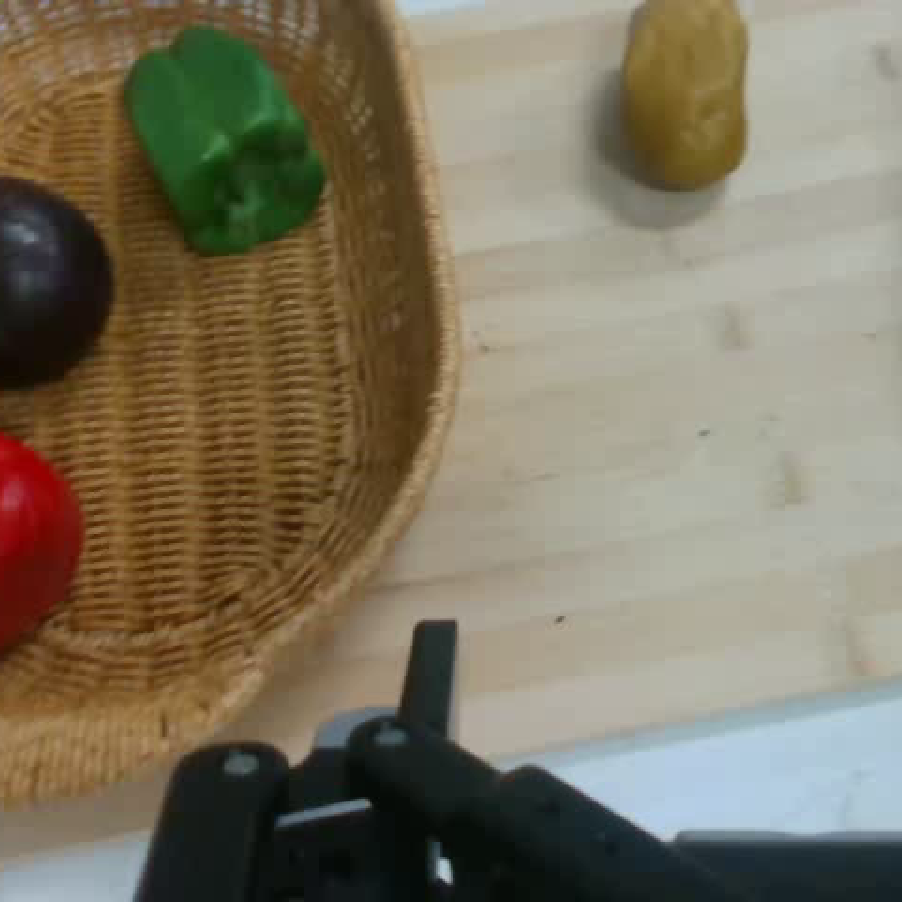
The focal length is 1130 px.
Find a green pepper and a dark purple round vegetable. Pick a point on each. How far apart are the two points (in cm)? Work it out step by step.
Green pepper: at (220, 130), depth ≈ 44.4 cm
Dark purple round vegetable: at (12, 264), depth ≈ 41.2 cm
Offset in the image plane ≈ 8.8 cm
Depth offset = 44.4 − 41.2 = 3.2 cm
Total distance = √(offset in the image plane² + depth offset²) = √(8.8² + 3.2²) = 9.4 cm
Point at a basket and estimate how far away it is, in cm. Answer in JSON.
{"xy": [245, 436], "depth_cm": 46.3}
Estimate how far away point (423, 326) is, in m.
0.427
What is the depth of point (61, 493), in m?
0.418
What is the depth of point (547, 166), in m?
0.518
